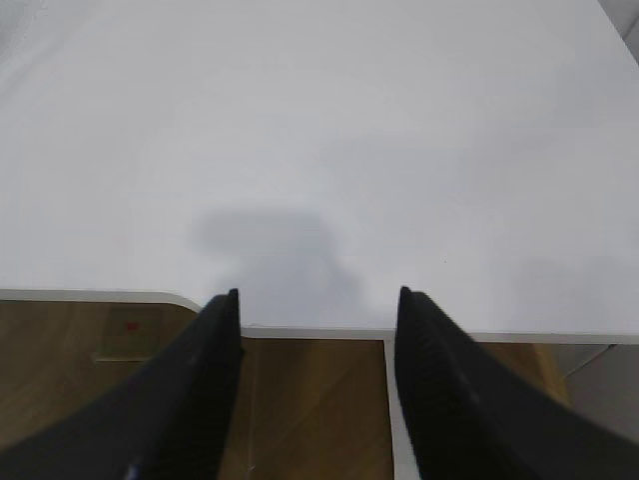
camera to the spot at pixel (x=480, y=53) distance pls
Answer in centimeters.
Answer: 50.7
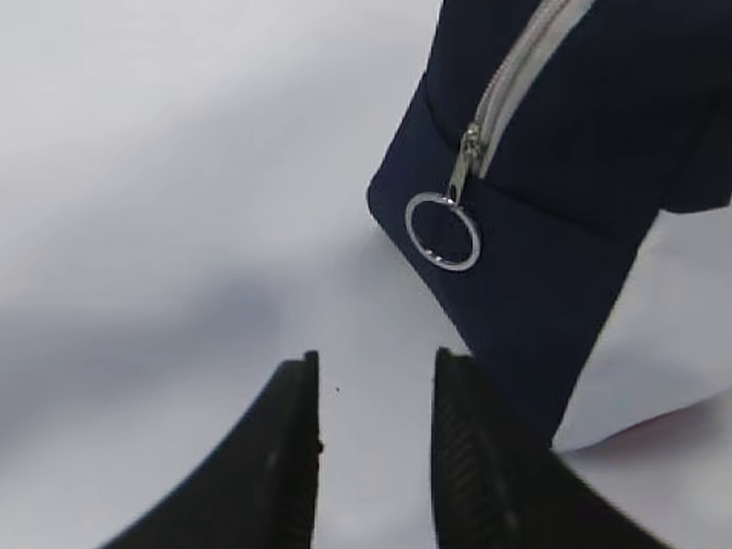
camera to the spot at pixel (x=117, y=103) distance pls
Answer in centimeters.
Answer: 39.3
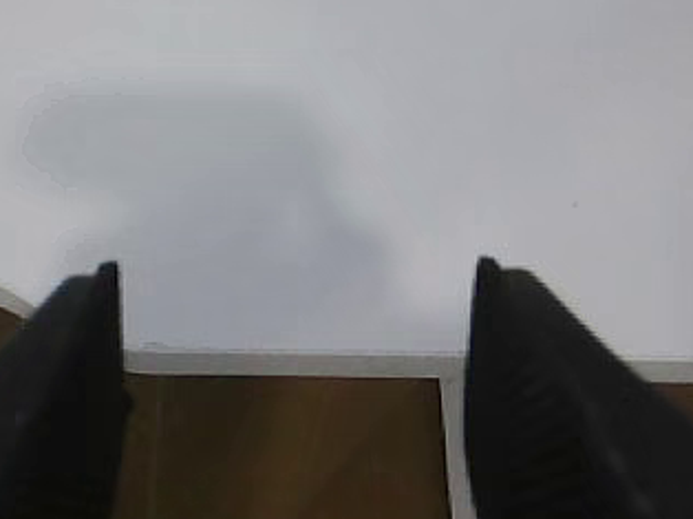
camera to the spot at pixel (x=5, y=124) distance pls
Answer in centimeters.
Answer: 35.5
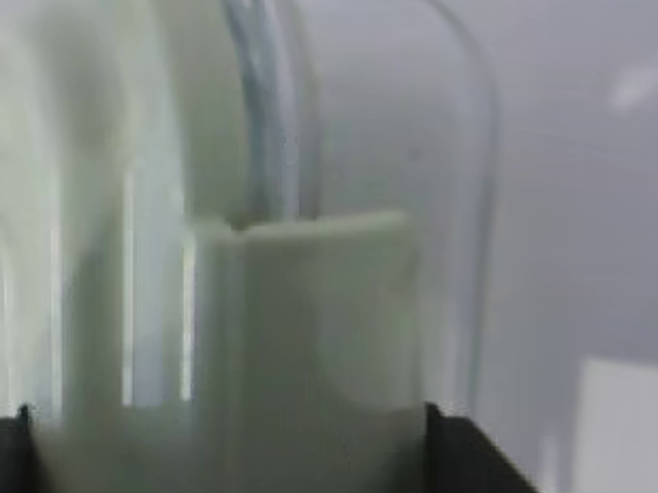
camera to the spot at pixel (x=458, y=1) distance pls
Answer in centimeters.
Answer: 14.9
